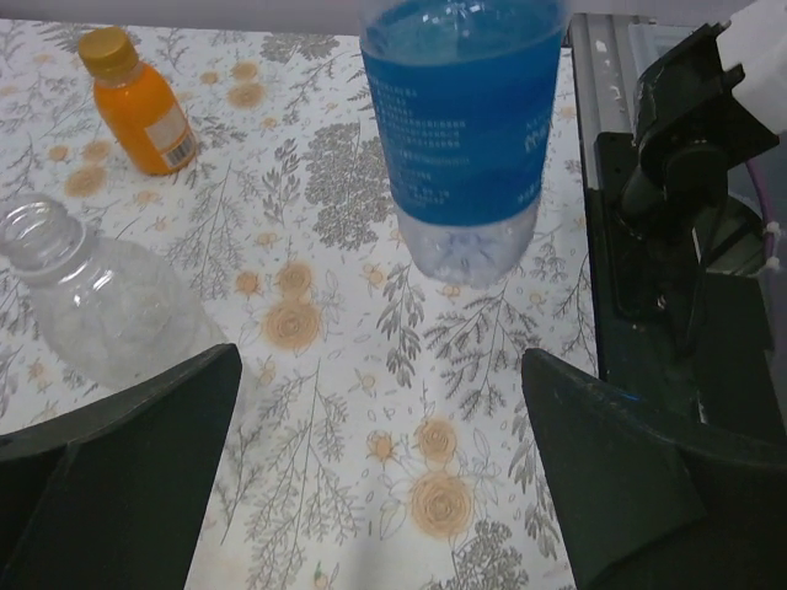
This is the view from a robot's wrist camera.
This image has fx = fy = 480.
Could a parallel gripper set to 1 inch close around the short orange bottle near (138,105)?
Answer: no
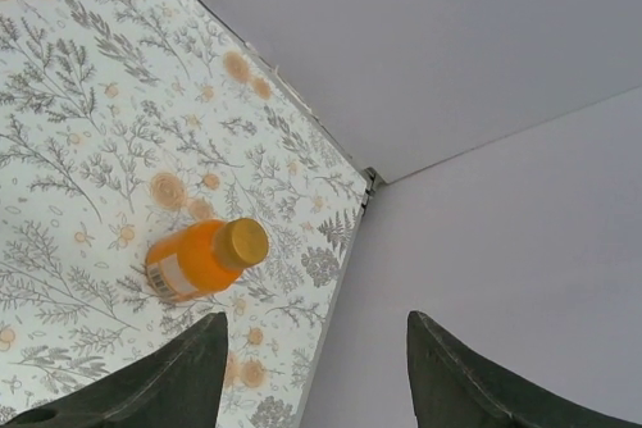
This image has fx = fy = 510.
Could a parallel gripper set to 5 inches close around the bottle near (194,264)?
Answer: yes
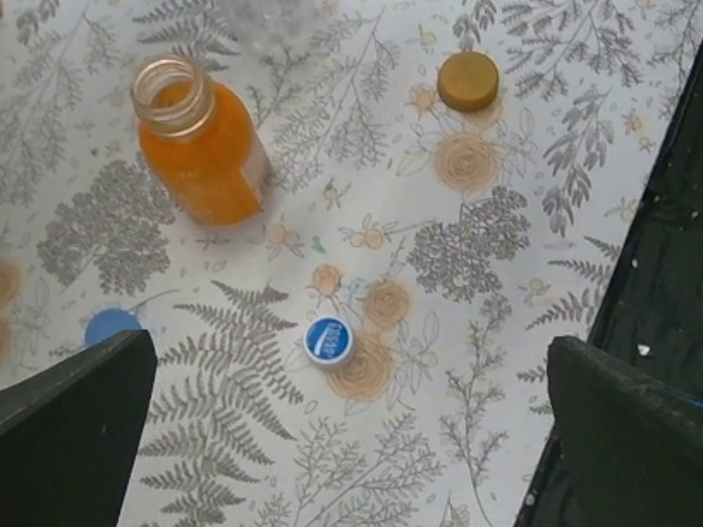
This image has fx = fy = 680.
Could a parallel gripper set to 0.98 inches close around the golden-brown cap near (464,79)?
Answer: no
